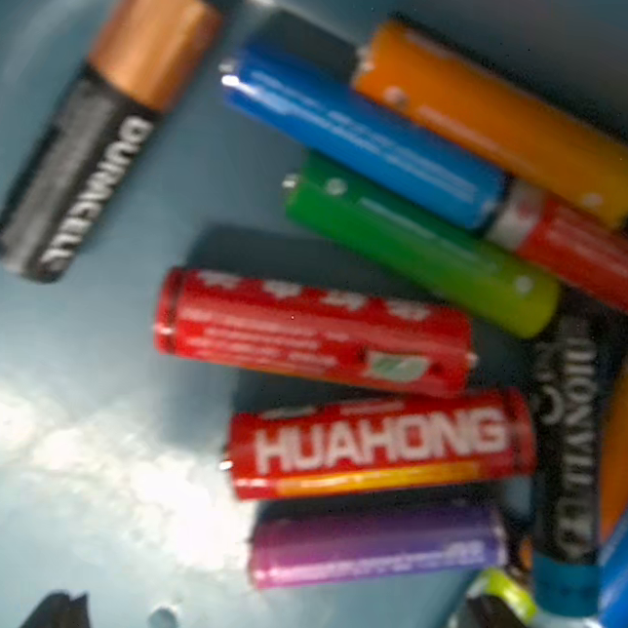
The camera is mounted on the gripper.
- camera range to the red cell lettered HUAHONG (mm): 102
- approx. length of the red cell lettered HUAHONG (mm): 48
